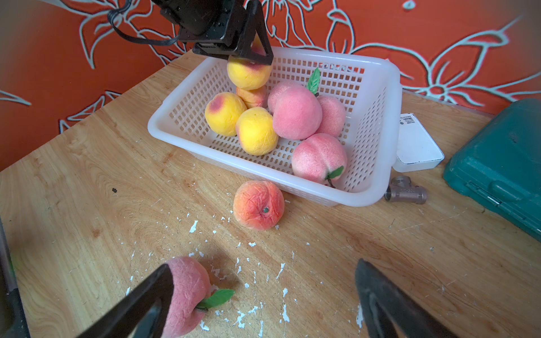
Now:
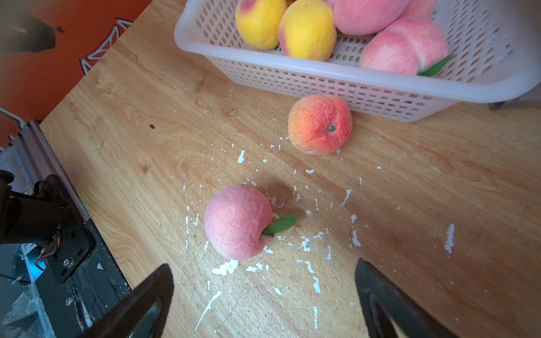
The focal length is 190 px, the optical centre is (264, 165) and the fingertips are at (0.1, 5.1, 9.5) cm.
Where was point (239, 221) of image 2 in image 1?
[173, 296]
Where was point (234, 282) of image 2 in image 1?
out of view
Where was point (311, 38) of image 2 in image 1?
[257, 137]
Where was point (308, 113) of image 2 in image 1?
[247, 197]
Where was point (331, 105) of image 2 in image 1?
[265, 192]
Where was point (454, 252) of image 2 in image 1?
[363, 327]
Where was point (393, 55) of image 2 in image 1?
[309, 159]
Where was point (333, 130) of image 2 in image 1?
[267, 212]
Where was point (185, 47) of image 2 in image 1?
[154, 134]
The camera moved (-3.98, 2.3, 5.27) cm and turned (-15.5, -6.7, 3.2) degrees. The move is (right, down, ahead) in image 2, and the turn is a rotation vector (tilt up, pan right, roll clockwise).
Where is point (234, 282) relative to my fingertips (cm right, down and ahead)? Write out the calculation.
Same point in image 1: out of view, so can't triangulate
Depth ≈ 23.1 cm
Right of the camera ≈ -3.7 cm
Down from the camera ≈ 13.4 cm
Offset = (right, down, depth) - fingertips = (-3.7, 13.4, 23.1) - (0.1, 5.1, 9.5) = (-3.8, 8.3, 13.6) cm
Between the fingers? no
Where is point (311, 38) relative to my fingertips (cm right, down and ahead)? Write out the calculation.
Same point in image 1: (257, 137)
Lens distortion: small, but non-square pixels can throw off triangulation
Depth ≈ 24.0 cm
Right of the camera ≈ 5.9 cm
Down from the camera ≈ -15.0 cm
Offset = (right, down, depth) - fingertips = (5.9, -15.0, 24.0) - (0.1, 5.1, 9.5) = (5.8, -20.1, 14.5) cm
Between the fingers? no
